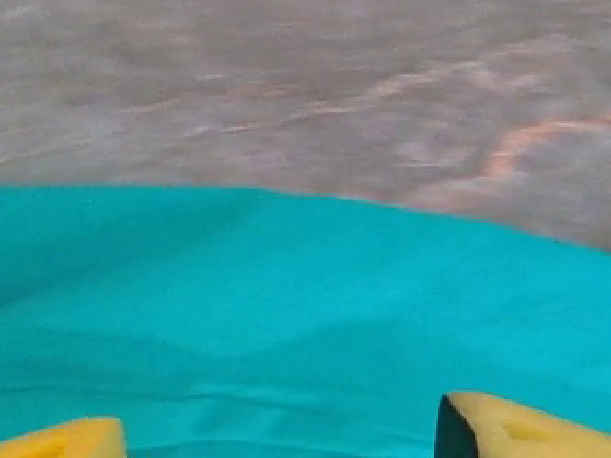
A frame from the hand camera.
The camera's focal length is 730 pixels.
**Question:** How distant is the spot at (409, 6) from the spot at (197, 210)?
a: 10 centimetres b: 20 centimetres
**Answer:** a: 10 centimetres

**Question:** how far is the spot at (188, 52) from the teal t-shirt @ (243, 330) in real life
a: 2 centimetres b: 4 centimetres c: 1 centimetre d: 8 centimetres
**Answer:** d: 8 centimetres

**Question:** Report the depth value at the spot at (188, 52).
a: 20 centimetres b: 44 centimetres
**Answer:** a: 20 centimetres

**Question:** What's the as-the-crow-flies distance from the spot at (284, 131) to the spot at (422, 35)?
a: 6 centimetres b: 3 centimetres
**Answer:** a: 6 centimetres

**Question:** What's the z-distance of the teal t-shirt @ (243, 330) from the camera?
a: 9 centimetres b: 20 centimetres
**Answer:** b: 20 centimetres

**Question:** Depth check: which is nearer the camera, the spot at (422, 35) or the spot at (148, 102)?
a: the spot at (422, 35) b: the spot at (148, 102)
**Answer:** b: the spot at (148, 102)

